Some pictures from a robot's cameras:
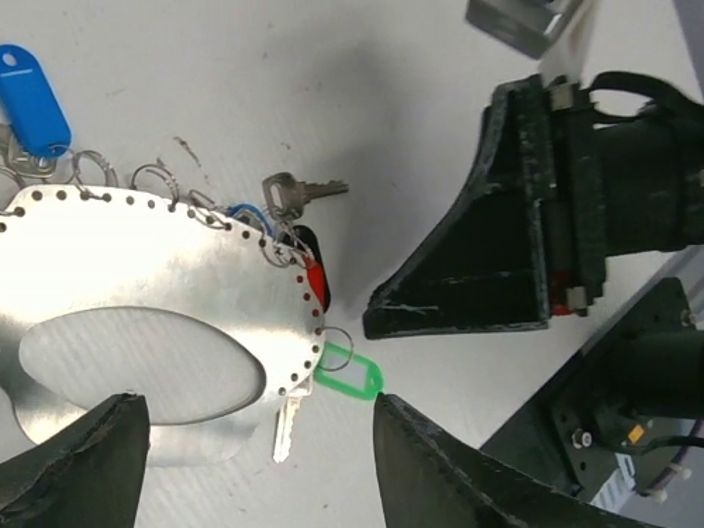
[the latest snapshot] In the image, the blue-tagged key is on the left.
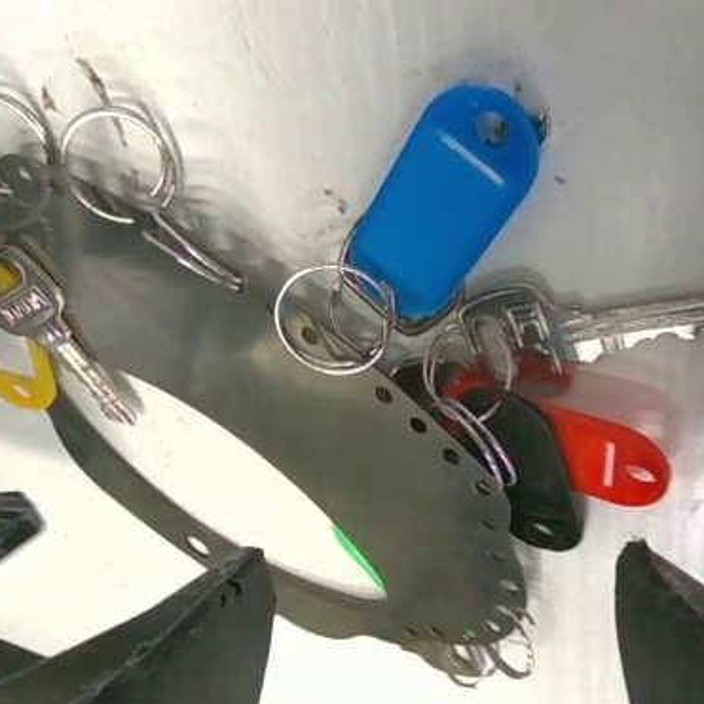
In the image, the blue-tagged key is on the right.
